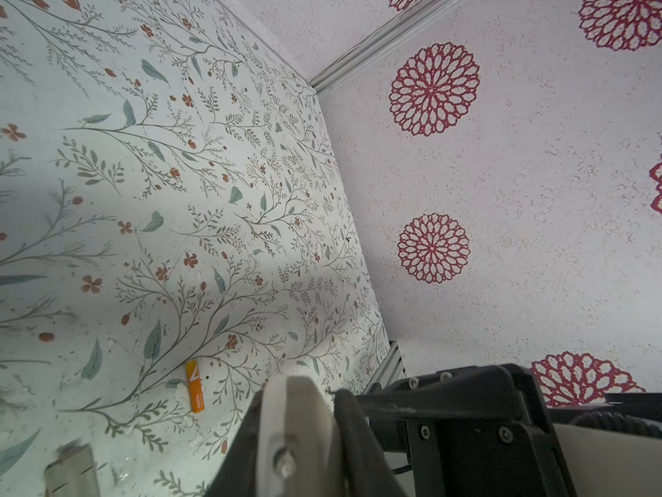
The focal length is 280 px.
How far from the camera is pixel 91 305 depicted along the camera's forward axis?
194 millimetres

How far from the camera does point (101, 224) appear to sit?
214 mm

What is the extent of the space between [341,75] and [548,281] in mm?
706

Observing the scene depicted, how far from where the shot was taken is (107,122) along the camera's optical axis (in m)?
0.240

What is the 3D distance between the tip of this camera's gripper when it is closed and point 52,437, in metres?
0.187

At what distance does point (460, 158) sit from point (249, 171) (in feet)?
1.774

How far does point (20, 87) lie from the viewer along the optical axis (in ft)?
0.615

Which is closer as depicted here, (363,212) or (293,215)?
(293,215)

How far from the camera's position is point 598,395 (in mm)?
643

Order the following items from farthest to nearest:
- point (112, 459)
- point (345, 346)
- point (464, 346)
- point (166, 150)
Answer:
point (464, 346)
point (345, 346)
point (166, 150)
point (112, 459)

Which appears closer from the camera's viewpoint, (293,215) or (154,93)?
(154,93)

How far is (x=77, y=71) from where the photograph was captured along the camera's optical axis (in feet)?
0.746

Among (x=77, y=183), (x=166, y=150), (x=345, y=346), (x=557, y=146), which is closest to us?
(x=77, y=183)

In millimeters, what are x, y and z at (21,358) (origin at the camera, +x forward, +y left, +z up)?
(154, 193, -65)

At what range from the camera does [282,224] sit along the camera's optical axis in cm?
45.7

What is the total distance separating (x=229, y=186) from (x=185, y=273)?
5.48 inches

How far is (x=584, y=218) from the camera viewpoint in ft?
2.069

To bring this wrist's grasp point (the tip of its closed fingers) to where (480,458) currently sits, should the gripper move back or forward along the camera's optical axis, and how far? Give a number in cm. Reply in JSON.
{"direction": "forward", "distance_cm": 5.2}

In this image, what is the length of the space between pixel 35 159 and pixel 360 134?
29.11 inches

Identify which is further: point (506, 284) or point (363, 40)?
point (363, 40)

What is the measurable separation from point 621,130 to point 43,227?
894 mm

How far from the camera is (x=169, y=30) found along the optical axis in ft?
1.137

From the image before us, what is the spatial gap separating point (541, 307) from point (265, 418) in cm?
77.4

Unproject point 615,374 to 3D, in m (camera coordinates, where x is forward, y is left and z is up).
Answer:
(0.628, -0.569, -0.236)

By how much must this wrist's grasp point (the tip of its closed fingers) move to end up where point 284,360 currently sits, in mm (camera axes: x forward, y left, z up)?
(277, 54, -91)

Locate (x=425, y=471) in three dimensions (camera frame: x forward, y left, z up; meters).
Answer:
(0.160, -0.051, -0.115)

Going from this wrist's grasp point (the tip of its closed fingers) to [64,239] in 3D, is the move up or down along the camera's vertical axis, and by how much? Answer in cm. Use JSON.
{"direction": "up", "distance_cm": 5.6}
